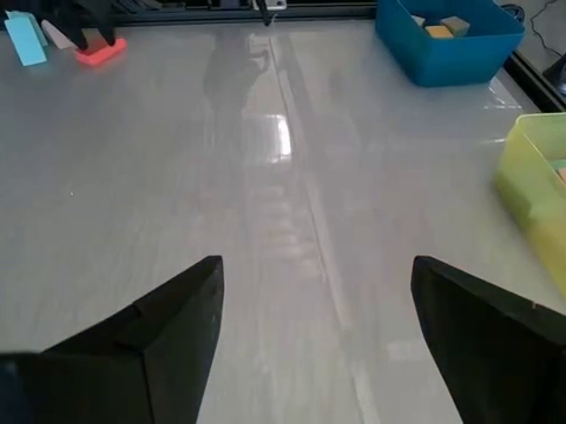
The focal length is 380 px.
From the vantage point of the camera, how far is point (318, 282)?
306mm

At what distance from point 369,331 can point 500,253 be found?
14.1cm

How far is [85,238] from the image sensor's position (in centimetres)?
32.5

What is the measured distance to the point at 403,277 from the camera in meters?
0.31

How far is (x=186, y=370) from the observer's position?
0.254 ft

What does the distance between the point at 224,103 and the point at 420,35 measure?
0.795ft

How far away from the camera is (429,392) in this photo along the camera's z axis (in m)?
0.26

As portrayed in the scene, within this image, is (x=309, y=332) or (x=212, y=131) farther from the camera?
(x=212, y=131)

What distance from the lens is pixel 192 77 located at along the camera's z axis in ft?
1.60

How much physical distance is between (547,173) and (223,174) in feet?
0.92

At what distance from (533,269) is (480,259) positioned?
0.04 metres

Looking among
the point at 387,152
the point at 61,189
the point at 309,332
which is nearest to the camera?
the point at 309,332

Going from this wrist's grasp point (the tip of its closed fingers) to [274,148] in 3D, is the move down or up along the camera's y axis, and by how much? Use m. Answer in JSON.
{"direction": "up", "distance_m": 0.085}

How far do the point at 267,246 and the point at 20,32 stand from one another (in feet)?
1.44

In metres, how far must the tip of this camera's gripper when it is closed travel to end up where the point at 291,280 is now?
0.20

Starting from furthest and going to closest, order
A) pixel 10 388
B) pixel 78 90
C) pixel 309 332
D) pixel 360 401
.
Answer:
1. pixel 78 90
2. pixel 309 332
3. pixel 360 401
4. pixel 10 388

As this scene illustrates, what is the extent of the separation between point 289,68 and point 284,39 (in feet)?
0.27

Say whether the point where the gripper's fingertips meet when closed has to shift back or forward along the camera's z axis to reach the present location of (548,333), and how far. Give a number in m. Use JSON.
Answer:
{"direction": "back", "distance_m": 0.046}

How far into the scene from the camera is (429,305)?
0.10 m

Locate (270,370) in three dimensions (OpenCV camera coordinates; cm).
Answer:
(-0.9, 10.8, 26.2)

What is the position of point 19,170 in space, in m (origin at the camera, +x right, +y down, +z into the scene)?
(-0.263, -0.042, 0.374)

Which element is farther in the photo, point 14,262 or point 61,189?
point 61,189

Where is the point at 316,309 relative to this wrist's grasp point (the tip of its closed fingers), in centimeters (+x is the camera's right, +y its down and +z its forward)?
(1.7, 5.5, 18.2)

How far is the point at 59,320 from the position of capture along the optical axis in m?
0.28

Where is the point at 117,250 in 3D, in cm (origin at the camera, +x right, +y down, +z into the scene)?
(-13.9, 3.2, 31.9)

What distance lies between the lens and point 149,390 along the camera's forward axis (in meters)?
0.06

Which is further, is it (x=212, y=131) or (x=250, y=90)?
(x=250, y=90)
